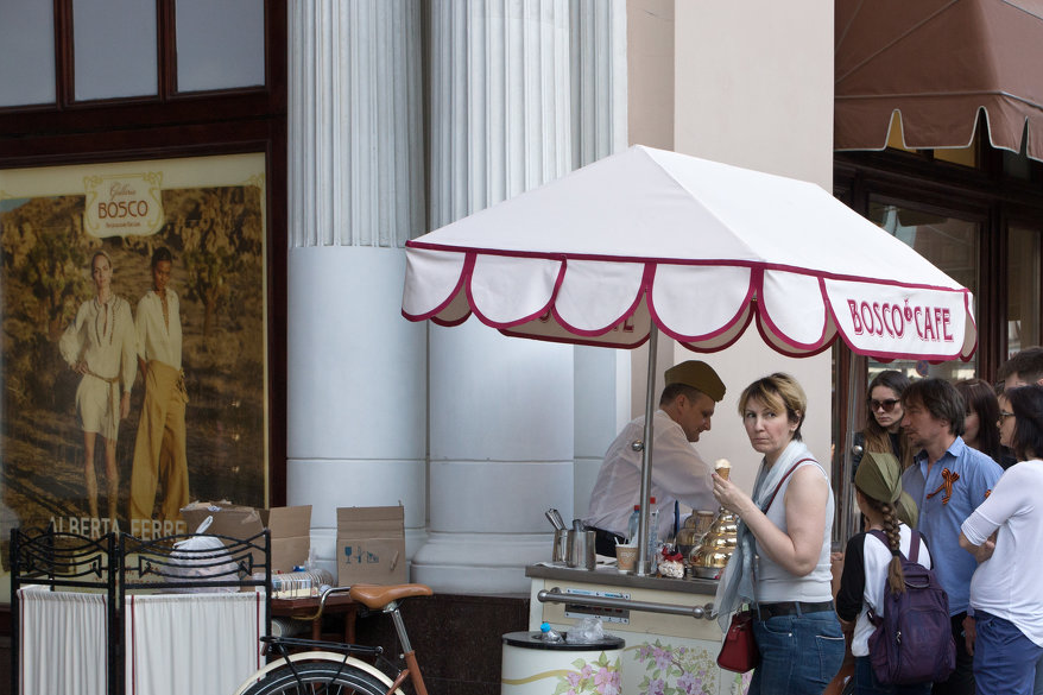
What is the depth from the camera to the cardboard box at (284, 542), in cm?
696.1
